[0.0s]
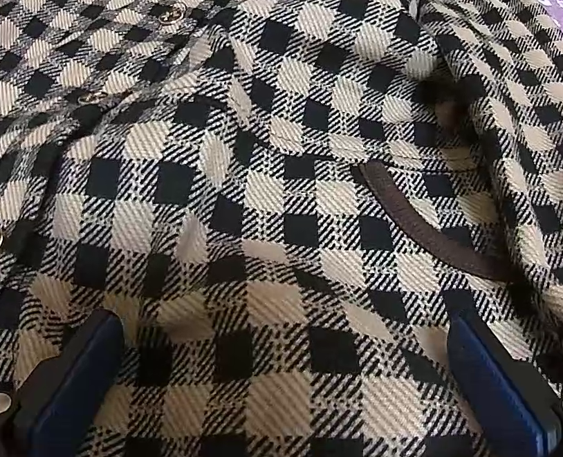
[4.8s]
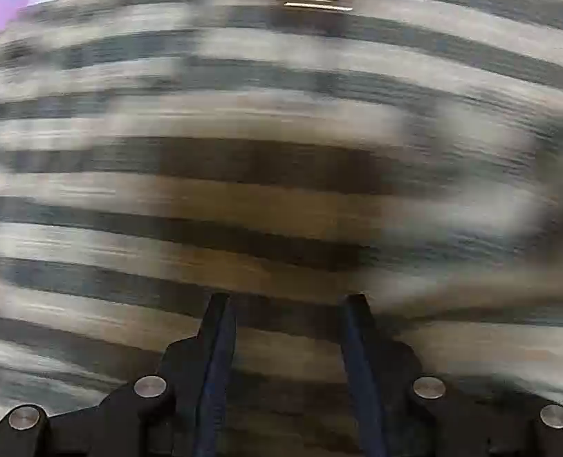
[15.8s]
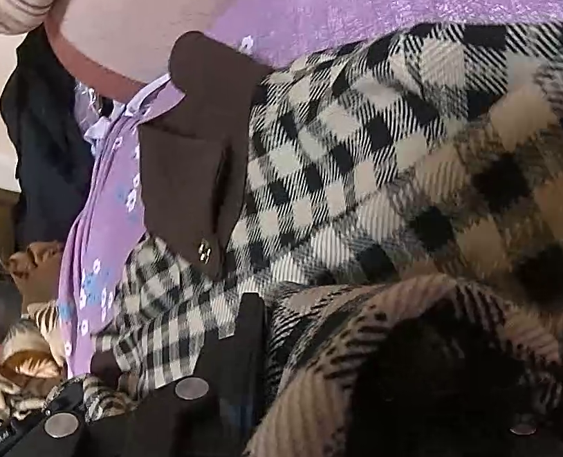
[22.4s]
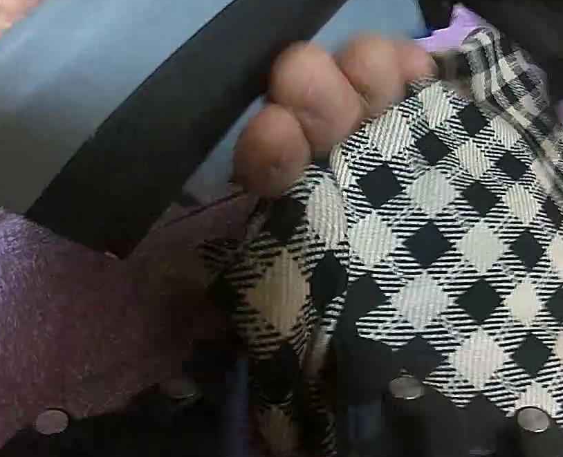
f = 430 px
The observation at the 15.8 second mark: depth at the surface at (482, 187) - 0.106 metres
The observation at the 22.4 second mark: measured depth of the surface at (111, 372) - 0.105 metres
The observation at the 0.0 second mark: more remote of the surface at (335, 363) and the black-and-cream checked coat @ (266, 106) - the black-and-cream checked coat @ (266, 106)
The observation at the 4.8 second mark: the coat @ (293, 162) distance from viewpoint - 0.137 metres
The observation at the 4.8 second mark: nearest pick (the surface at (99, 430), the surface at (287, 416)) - the surface at (99, 430)
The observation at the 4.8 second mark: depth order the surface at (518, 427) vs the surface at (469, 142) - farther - the surface at (469, 142)
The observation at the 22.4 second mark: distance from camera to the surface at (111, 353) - 0.109 metres
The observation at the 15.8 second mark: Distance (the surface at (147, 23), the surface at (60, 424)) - 0.485 metres
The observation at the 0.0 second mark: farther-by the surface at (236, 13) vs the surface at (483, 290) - 0.026 metres
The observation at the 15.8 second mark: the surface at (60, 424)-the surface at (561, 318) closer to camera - the surface at (60, 424)
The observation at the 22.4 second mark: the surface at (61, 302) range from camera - 0.111 metres
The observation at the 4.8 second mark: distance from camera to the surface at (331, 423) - 0.110 metres
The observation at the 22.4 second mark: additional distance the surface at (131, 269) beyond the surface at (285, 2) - 0.052 metres
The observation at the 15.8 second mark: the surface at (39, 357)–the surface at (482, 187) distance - 0.727 metres
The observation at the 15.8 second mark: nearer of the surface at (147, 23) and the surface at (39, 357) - the surface at (147, 23)
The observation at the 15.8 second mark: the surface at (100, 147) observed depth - 0.615 metres
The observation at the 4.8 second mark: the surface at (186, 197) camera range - 0.140 metres
